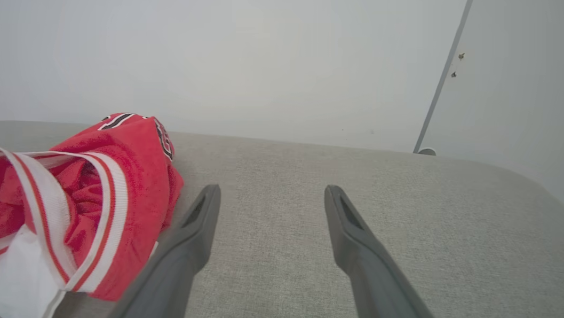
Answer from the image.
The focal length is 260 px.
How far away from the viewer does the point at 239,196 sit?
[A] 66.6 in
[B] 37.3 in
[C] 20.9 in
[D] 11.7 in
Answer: [D]
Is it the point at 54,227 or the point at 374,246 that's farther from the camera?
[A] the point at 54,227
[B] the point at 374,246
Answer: [A]
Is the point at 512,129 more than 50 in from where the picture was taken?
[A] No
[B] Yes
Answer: [A]
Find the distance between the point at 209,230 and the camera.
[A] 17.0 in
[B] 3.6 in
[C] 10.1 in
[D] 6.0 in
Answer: [B]
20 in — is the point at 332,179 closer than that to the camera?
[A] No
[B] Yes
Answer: [B]
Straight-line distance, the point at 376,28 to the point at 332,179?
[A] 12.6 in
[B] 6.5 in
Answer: [A]
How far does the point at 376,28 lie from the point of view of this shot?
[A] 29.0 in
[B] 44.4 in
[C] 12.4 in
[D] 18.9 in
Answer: [D]
